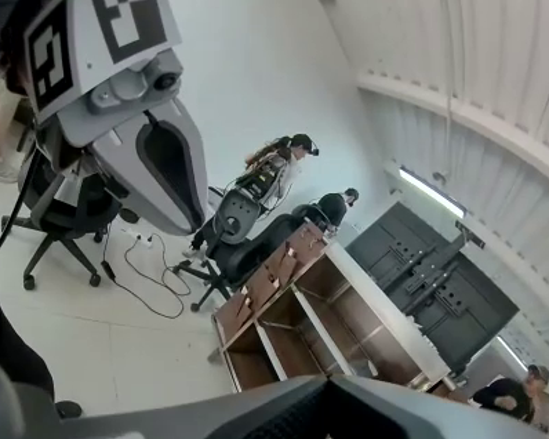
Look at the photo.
nearest pick (point (181,119), point (308,211)) - point (181,119)
which nearer point (146,198) vs point (202,163) - point (146,198)
point (177,138) distance from lens - 18 centimeters
point (266,235) distance to camera - 140 centimeters
viewer distance to point (170,214) - 17 centimeters
